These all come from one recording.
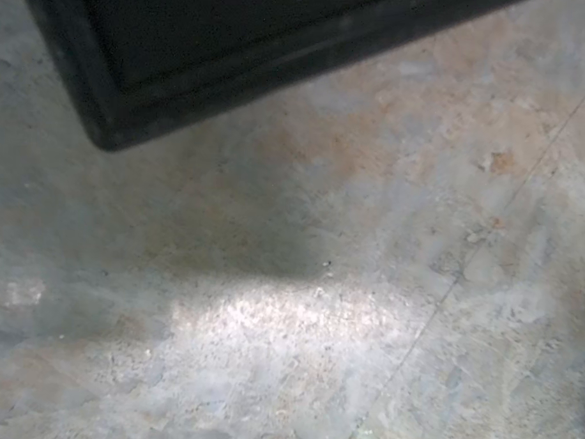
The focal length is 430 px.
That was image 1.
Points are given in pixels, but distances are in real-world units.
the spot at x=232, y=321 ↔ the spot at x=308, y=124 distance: 5.8 cm
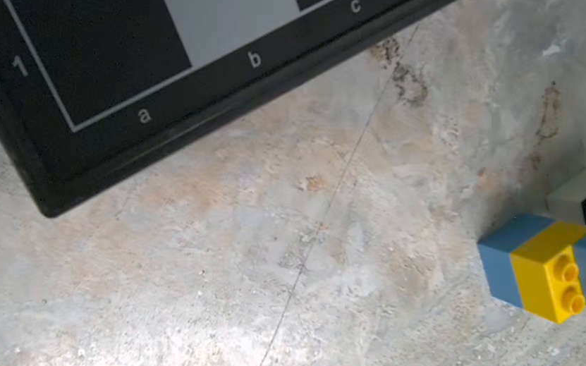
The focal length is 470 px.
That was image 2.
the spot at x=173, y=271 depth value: 19.0 cm
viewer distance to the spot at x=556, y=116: 26.8 cm
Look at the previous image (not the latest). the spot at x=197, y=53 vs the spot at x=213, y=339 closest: the spot at x=197, y=53
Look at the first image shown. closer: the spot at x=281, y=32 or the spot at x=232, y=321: the spot at x=281, y=32
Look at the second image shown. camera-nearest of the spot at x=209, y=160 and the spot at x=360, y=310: the spot at x=209, y=160
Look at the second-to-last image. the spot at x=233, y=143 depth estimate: 11.4 cm
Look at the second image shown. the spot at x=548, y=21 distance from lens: 25.7 cm
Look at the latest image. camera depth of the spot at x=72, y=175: 13.4 cm
